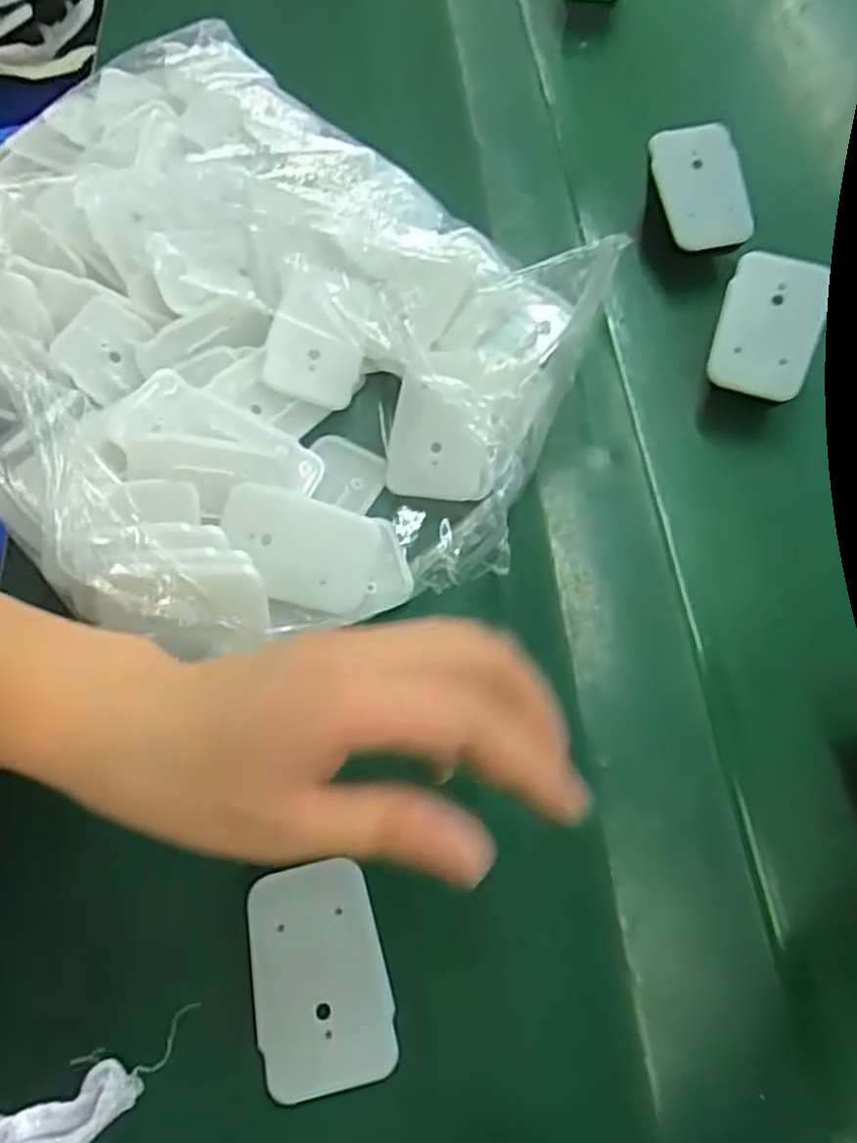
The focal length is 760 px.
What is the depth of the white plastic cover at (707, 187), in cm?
38.9
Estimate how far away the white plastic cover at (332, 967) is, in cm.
26.1
